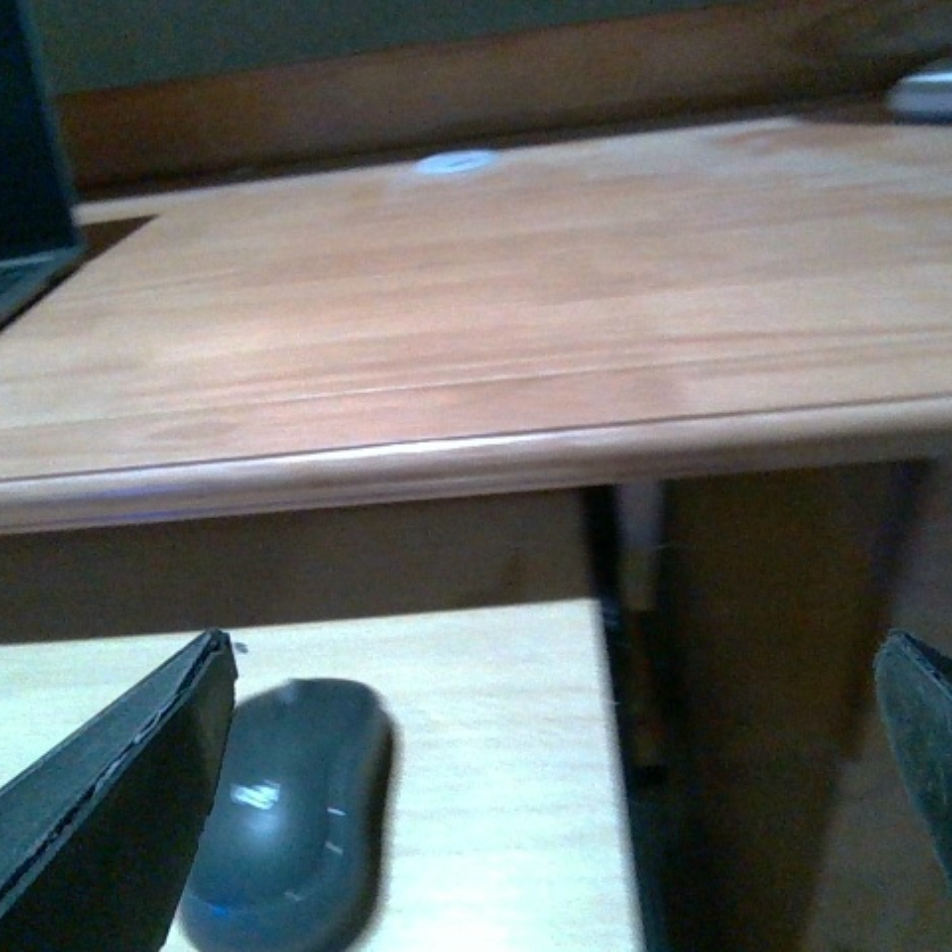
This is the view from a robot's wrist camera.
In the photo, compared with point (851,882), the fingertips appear higher.
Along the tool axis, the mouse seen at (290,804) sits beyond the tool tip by 6.8cm.
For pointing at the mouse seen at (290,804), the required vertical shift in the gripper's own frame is down.
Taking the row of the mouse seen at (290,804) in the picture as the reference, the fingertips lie above it.
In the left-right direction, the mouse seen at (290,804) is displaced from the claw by 6.2cm to the left.
